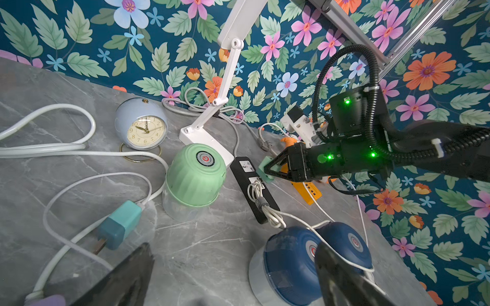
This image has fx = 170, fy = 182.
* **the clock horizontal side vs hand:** Left
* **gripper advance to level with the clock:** 227 mm
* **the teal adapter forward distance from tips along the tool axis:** 89 mm
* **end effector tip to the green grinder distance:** 151 mm
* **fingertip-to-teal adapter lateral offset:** Left: 144 mm
